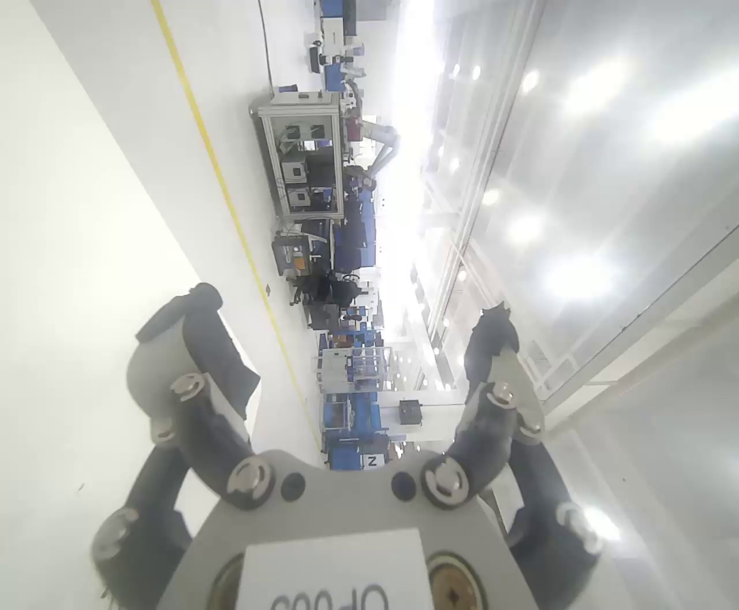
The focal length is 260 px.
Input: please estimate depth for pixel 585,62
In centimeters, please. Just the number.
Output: 358.6
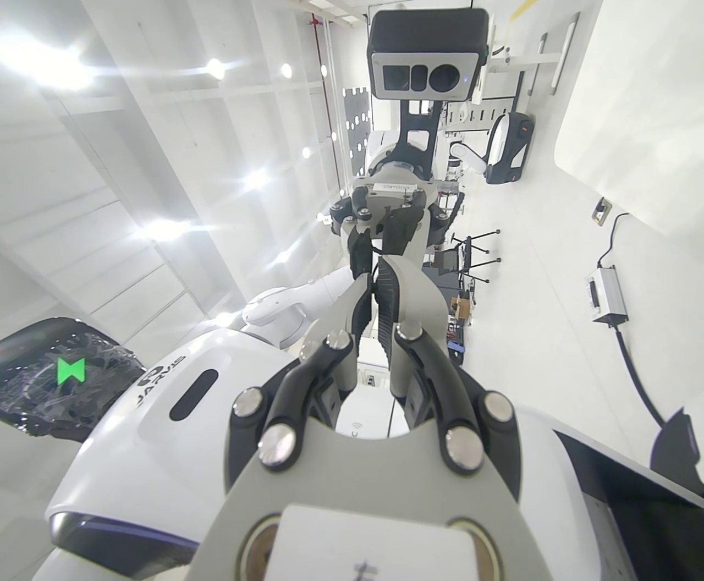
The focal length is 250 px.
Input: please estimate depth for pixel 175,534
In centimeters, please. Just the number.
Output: 26.7
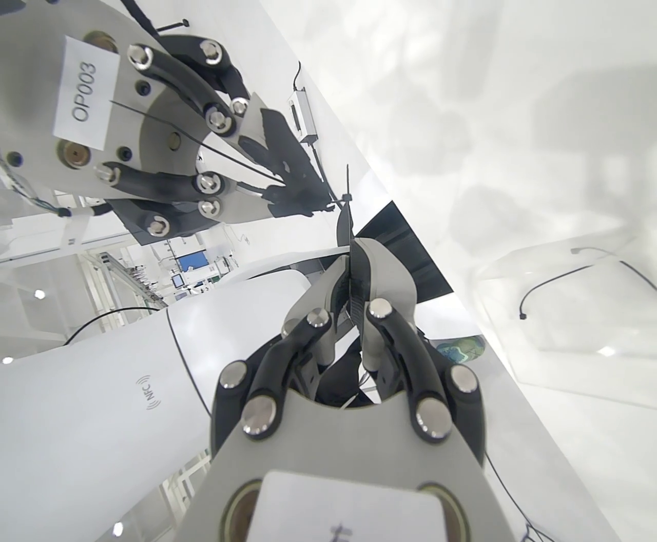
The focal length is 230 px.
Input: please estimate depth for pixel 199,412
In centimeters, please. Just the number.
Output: 29.2
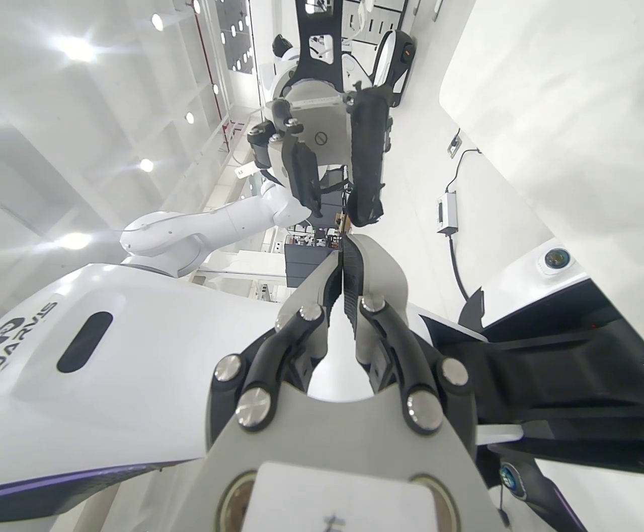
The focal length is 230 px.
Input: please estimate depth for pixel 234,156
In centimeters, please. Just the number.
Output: 667.1
